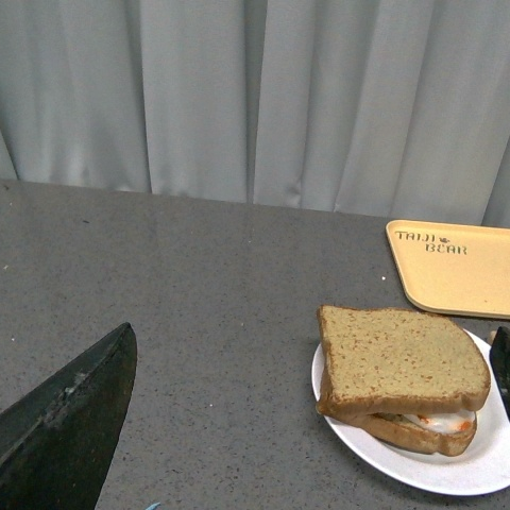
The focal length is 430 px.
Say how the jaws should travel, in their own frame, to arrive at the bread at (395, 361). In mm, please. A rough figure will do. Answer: Right: 97 mm, down: 190 mm and forward: 193 mm.
